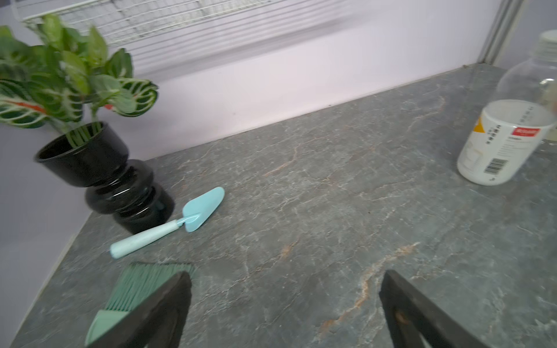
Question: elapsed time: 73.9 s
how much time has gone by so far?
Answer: 73.9 seconds

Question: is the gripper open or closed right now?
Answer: the gripper is open.

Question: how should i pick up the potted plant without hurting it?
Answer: hold the pot, not the leaves

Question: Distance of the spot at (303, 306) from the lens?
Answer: About 243 mm.

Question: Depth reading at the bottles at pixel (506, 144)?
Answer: About 260 mm.

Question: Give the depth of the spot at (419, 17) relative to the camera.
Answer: About 514 mm.

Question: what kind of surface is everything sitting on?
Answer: a dark grey stone-look countertop

